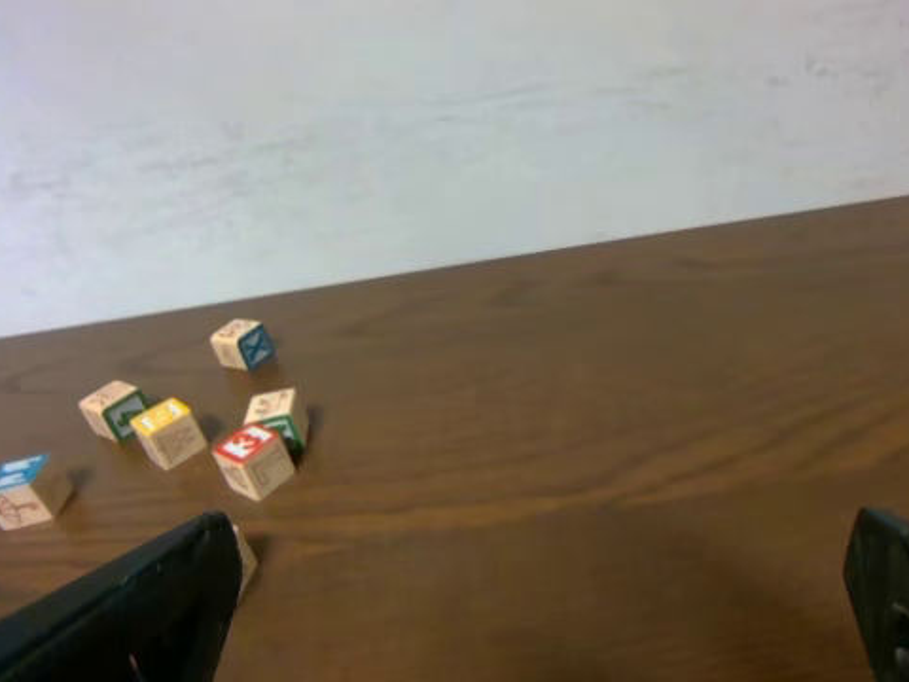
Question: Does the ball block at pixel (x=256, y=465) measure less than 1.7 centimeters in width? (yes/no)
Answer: no

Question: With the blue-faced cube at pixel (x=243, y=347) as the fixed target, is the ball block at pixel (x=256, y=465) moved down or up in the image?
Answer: up

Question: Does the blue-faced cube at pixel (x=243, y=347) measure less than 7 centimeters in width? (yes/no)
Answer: yes

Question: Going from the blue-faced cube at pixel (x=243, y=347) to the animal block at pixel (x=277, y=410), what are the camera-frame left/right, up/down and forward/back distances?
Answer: 6.7 centimeters to the right, then 3.7 centimeters down, then 9.7 centimeters back

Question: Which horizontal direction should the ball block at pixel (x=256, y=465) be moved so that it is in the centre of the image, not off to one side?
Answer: right

